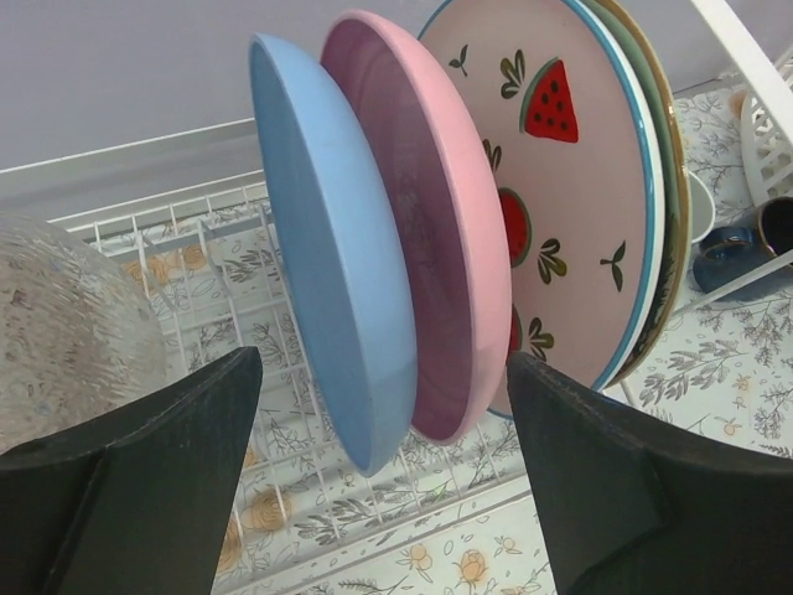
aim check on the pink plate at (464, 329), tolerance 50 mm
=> Yes.
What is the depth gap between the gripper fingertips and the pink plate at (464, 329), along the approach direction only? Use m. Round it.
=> That'd be 0.02 m.
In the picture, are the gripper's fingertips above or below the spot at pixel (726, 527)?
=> In the picture, the gripper's fingertips are above the spot at pixel (726, 527).
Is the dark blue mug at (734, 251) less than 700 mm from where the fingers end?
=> Yes.
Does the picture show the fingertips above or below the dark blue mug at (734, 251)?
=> In the picture, the fingertips are below the dark blue mug at (734, 251).
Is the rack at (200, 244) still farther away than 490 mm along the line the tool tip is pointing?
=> No.
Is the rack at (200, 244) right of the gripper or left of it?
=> Left, judging by the image.
